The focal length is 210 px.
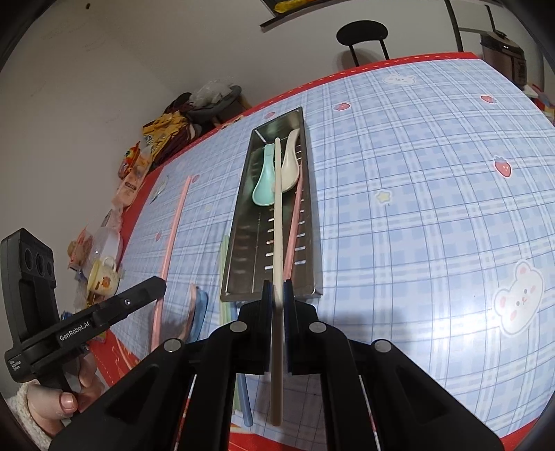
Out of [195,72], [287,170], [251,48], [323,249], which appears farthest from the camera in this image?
[195,72]

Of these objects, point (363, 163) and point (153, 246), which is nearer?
point (363, 163)

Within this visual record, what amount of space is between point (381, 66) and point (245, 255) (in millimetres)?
470

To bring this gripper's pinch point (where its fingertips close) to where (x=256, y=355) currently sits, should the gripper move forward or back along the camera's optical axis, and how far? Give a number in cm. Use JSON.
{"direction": "back", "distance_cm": 6.1}

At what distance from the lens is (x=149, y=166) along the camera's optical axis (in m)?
0.845

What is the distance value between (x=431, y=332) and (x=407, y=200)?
0.414 ft

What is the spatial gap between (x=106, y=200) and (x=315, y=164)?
3.208 ft

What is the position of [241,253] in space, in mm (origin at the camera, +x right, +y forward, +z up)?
(-38, 231, -25)

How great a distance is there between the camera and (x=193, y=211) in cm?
39.1

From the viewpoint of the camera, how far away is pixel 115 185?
2.626 ft

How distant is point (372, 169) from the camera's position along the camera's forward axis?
0.721 ft

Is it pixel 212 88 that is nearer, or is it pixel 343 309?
pixel 343 309

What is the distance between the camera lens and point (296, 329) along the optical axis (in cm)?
7.9

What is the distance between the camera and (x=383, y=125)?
0.791 ft

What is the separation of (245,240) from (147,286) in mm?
122

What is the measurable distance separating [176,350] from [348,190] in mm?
220

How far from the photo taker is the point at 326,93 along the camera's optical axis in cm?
35.8

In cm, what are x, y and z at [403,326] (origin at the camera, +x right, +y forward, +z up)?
(10.0, 13.4, -7.5)

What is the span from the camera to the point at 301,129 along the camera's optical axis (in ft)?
0.852

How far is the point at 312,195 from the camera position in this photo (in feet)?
0.739

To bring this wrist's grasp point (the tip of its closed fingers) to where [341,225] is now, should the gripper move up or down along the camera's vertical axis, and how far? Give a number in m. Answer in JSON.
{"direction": "up", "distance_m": 0.042}

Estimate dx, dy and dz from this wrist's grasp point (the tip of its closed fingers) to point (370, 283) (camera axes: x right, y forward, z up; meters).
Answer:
(0.080, 0.039, -0.009)

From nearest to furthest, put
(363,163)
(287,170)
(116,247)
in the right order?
(363,163), (287,170), (116,247)

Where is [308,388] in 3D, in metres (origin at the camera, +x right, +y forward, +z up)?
(0.028, 0.147, -0.137)

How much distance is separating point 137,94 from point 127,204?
29.14 inches

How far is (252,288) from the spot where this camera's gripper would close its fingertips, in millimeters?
107
